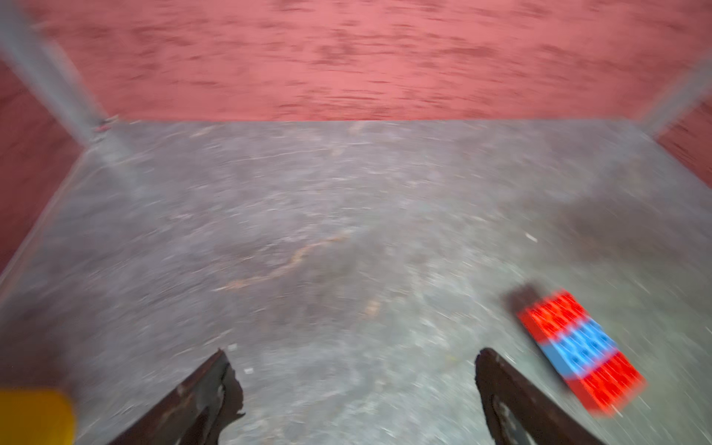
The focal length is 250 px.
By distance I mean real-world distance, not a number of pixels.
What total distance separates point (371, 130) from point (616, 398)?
45.7 centimetres

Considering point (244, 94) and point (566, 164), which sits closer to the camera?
point (244, 94)

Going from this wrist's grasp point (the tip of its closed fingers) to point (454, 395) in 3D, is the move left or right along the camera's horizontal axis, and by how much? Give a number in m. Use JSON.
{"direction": "right", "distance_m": 0.104}

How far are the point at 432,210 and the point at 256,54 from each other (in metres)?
0.363

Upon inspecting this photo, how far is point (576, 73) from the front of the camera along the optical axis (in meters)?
0.492

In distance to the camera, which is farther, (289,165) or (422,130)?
(422,130)

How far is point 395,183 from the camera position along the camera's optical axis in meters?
0.412

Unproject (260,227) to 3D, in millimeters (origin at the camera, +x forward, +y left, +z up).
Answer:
(342, 127, -8)

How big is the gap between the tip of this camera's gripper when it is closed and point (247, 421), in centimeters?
20.5

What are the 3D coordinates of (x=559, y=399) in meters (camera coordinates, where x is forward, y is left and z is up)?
(0.267, -0.220, -0.180)

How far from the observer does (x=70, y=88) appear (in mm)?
395

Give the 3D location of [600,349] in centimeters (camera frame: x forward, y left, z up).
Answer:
(26.1, -25.9, -12.6)

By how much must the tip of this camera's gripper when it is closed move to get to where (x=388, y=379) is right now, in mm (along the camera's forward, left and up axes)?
(163, -36, -104)

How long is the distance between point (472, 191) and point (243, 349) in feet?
1.291

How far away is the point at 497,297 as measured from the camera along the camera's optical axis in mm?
322

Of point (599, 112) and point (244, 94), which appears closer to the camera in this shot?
point (244, 94)

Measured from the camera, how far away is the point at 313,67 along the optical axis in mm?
425

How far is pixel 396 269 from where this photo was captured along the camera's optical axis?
32.9cm

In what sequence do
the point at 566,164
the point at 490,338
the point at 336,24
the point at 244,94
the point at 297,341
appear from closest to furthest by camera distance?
the point at 297,341, the point at 490,338, the point at 336,24, the point at 244,94, the point at 566,164

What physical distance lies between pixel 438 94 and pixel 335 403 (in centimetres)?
50.4

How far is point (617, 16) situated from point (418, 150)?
15.09 inches

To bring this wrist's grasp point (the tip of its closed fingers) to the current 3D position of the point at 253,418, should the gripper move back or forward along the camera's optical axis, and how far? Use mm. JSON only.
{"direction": "forward", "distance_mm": 136}

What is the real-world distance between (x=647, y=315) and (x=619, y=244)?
10.5 cm

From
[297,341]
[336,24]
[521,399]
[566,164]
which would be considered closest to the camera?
[521,399]

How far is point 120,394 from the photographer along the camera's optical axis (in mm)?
230

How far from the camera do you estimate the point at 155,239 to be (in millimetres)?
316

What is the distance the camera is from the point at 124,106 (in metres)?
0.438
